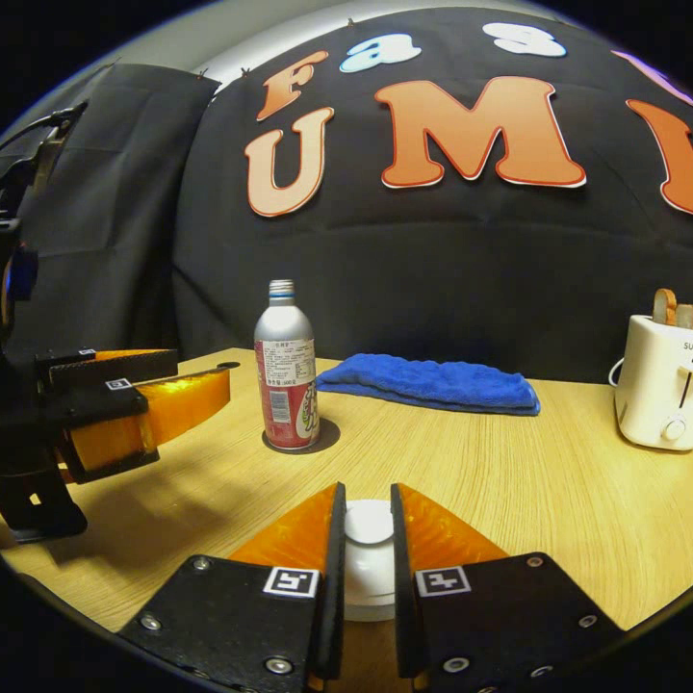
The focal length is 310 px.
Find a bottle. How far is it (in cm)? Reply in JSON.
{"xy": [287, 371], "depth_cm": 30.5}
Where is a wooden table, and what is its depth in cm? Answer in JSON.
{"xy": [516, 481], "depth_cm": 25.6}
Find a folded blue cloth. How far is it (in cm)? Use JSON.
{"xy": [429, 382], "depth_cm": 48.8}
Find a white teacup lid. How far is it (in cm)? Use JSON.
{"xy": [369, 538], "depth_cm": 10.2}
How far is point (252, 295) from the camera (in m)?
0.753
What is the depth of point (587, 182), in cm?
33.0
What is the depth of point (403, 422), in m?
0.411
